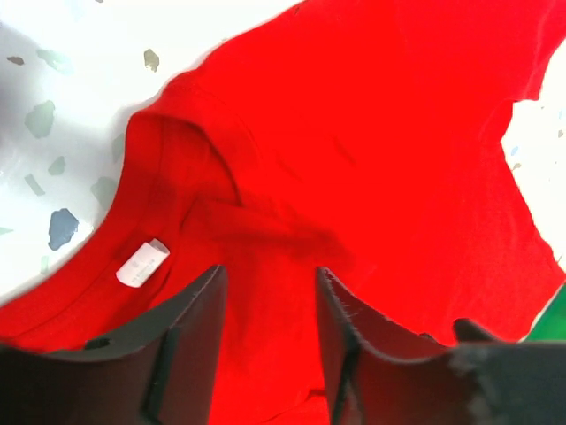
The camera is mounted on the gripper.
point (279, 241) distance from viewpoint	233 mm
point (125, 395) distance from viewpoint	55 mm
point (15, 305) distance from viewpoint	166 mm
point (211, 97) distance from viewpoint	176 mm
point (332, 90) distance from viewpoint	214 mm
